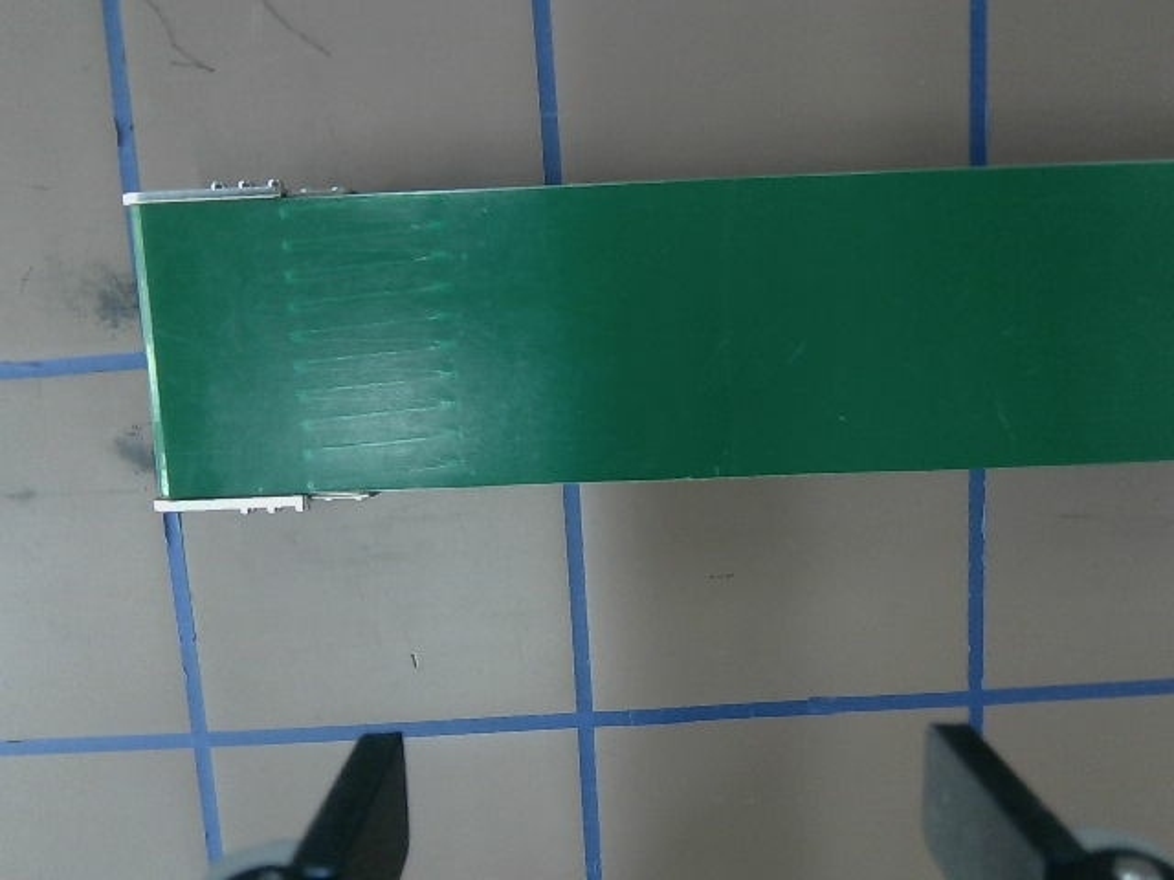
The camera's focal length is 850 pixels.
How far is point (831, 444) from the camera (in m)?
0.431
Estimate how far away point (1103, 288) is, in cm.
42.2
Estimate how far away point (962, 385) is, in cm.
42.8
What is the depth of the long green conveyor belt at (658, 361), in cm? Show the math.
True size ≈ 14.6 cm
Edges: (651, 184), (663, 477)
Size in the image = √((663 − 651)² + (477 − 184)²) = 293 px
Distance = focal length × true size / size in the image = 850 × 14.6 / 293 = 42.4 cm
